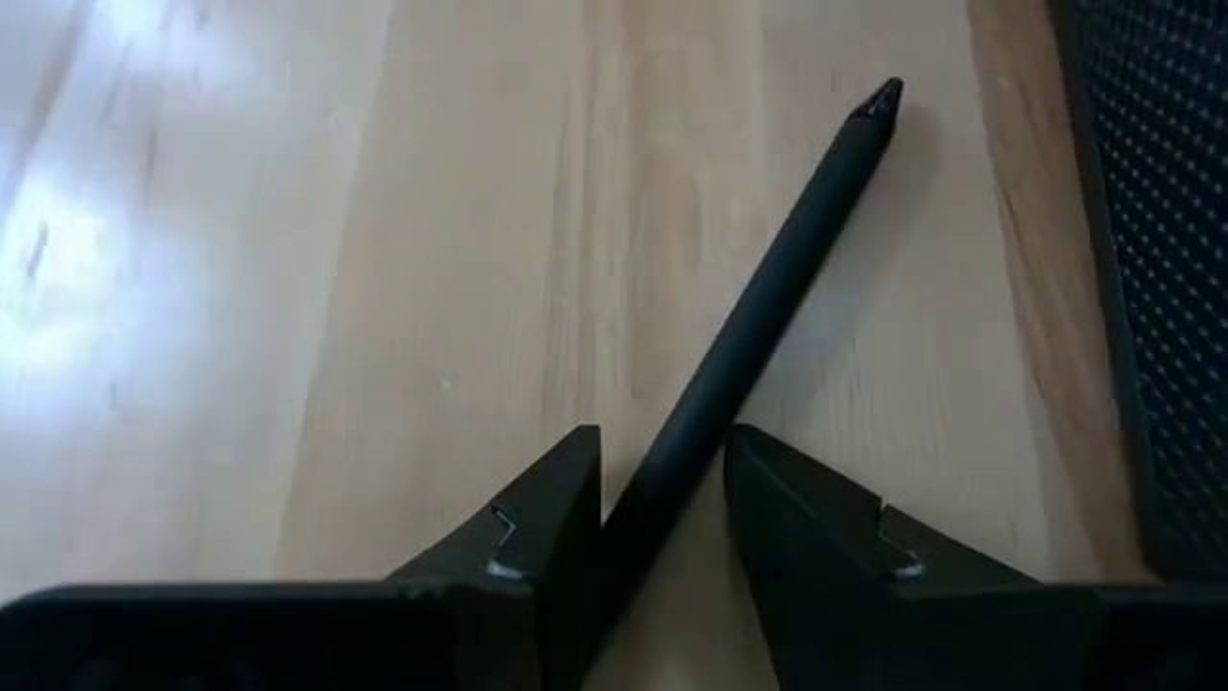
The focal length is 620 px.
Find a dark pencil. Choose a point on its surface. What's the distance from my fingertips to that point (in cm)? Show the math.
Where the fingertips would meet: pixel (675, 459), depth ≈ 11.0 cm
Dark pencil: pixel (684, 448), depth ≈ 9.4 cm
Ahead = object depth - fingertip depth = 9.4 - 11.0 = -1.6 cm
Right of the fingertips ≈ 0.0 cm
Down from the fingertips ≈ -0.4 cm
Distance = √(ahead² + right² + down²) = √((-1.6)² + 0.0² + (-0.4)²) = 1.6 cm
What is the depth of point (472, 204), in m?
0.11
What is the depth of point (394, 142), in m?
0.12
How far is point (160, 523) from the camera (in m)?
0.10
